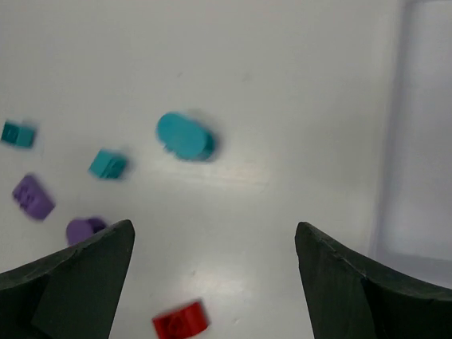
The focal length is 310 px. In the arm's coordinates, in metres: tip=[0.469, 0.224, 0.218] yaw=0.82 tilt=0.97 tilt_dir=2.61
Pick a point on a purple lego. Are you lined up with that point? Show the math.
Purple lego: pixel (29, 195)
Spot straight below the gripper: (277, 217)
Error right in the image ~ -0.321 m
Error up in the image ~ 0.027 m
Image right, in the arm's axes = (cos(yaw), sin(yaw)) = (cos(0.82), sin(0.82)) = (0.682, 0.731)
Image up, in the arm's axes = (-sin(yaw), cos(yaw)) = (-0.731, 0.682)
Move = error right * image right + error up * image up = -0.321 * (0.682, 0.731) + 0.027 * (-0.731, 0.682) = (-0.239, -0.216) m
New position = tip + move = (0.469, 0.224) + (-0.239, -0.216) = (0.230, 0.008) m
Distance to move = sqrt((-0.239)**2 + (-0.216)**2) = 0.322 m
Lined up (within 0.02 m)? 0.322 >= 0.02, so no
